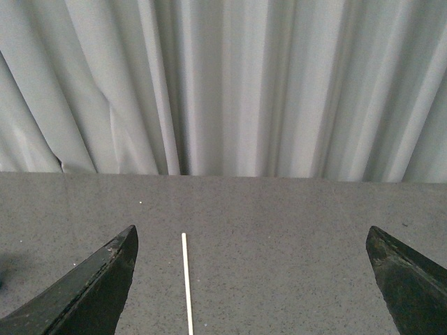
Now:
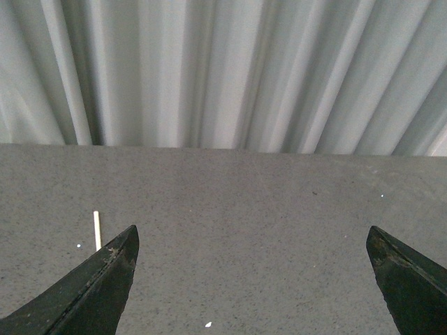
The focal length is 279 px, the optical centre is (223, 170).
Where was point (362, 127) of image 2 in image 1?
out of view
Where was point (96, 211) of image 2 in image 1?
[183, 233]
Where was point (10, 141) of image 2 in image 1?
[118, 172]
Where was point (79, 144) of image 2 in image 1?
[170, 173]
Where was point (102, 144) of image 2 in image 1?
[188, 173]
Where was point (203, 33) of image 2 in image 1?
[280, 70]
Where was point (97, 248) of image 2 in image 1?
[184, 266]
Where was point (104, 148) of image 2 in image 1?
[190, 177]
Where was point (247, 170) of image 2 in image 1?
[326, 199]
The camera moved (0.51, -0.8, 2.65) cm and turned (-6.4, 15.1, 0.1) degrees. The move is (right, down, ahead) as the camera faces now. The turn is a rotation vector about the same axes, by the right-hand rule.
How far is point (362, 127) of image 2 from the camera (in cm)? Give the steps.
Same point in image 1: out of view, so can't triangulate
Depth ≈ 71.6 cm
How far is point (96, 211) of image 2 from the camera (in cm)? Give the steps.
Same point in image 1: (183, 233)
Lens distortion: small
With the camera's turn undone = (183, 233) rotated by (6.4, -15.1, -0.1) degrees = (105, 204)
Disparity in x = 105 - 96 = 9 px, too small to triangulate
Depth ≈ 45.3 cm
